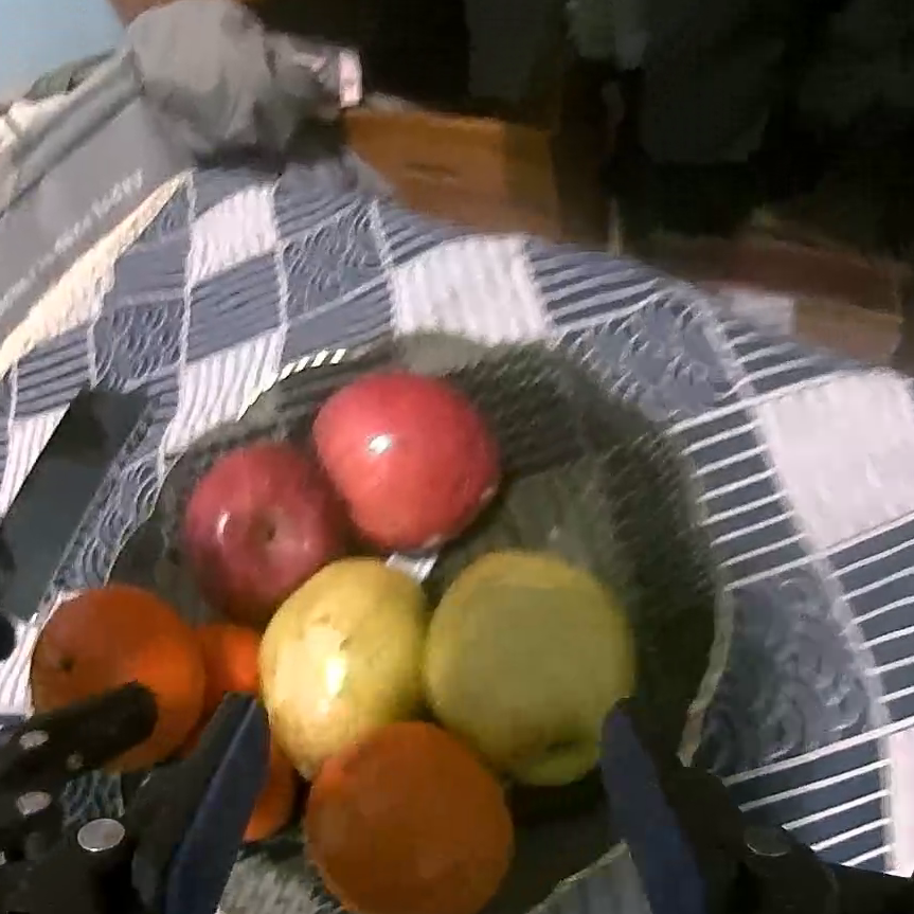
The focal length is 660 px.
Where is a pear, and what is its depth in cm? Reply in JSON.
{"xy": [526, 651], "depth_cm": 18.7}
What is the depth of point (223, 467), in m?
0.253
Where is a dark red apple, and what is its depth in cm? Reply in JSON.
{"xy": [409, 454], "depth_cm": 23.5}
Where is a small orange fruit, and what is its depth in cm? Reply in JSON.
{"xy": [409, 823], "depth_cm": 16.2}
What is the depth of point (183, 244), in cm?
42.7
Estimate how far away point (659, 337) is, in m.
0.278
